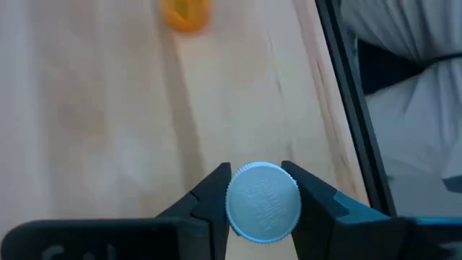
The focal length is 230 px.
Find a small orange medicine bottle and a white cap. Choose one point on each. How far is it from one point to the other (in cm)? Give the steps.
Small orange medicine bottle: at (185, 13), depth ≈ 17.6 cm
White cap: at (263, 201), depth ≈ 7.7 cm
Difference across the image ≈ 12.2 cm
Depth difference = 17.6 − 7.7 = 9.9 cm
Distance = √(difference across the image² + depth difference²) = √(12.2² + 9.9²) = 15.7 cm
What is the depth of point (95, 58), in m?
0.17
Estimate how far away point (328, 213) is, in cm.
6.1
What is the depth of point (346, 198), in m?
0.07
